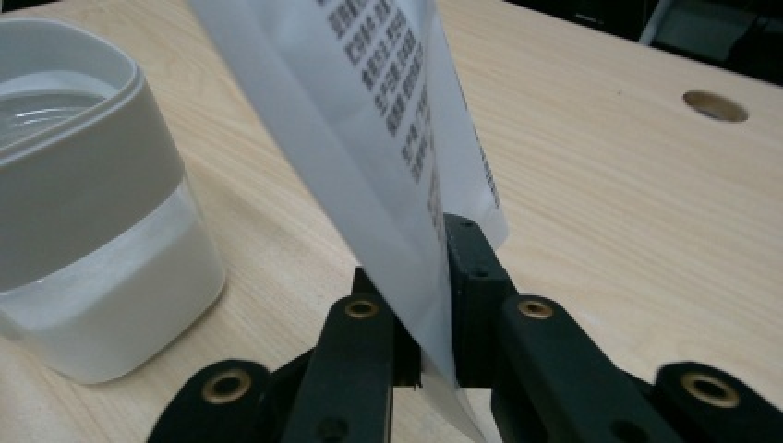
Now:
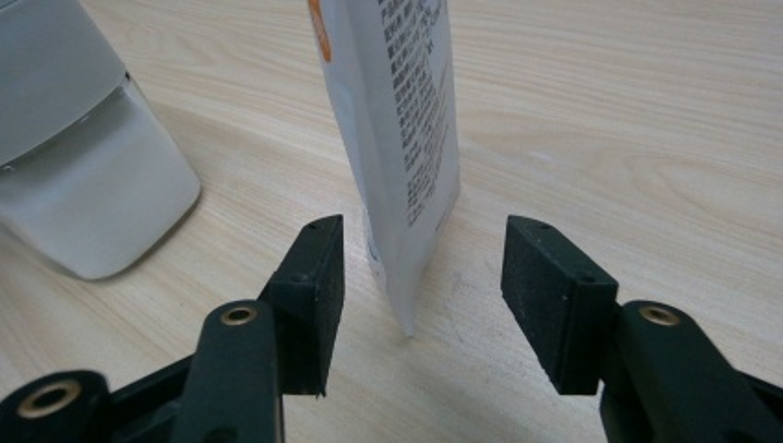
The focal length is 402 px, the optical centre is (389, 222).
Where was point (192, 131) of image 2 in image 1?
[222, 202]
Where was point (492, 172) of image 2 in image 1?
hidden
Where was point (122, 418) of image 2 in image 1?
on the gripper
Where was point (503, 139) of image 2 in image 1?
[551, 288]
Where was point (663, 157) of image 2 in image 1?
[714, 348]
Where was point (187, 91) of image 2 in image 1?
[222, 149]
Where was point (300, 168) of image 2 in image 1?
[335, 278]
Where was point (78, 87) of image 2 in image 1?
[133, 198]
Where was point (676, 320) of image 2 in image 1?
on the gripper
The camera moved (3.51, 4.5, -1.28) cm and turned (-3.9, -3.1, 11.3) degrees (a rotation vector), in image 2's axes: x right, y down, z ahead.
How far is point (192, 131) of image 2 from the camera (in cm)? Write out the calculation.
In image 1: (222, 202)
Lens distortion: small
Without the rotation = (222, 202) rotated by (3.9, 3.1, -11.3) degrees = (243, 206)
Parallax in y = 206 - 131 = 75 px
Pixels from centre = 206 - 222 = -16 px
Depth = (focal length * move down - pixels from centre * move ahead) / parallax = (402 * 4.5 - (-16) * (-1.28)) / 75 = (1809 - 20.48) / 75 = 1788.52 / 75 = 23.8 cm
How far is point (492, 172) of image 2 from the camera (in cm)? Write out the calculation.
In image 1: hidden, so can't triangulate
Depth by eye: about 19.2 cm
